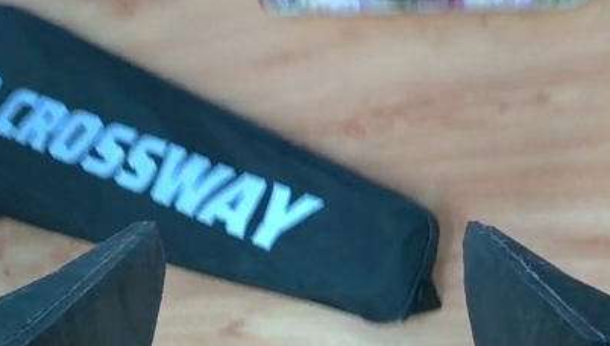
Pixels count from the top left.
The spot at <490, 216> appears at a camera distance of 462 millimeters.
The distance from the camera to the spot at <521, 17> comes out to 506 millimeters.
As far as I can tell, the spot at <440, 187> is 485 millimeters from the camera.
The distance from the camera to the spot at <23, 138> comes out to 637 millimeters.
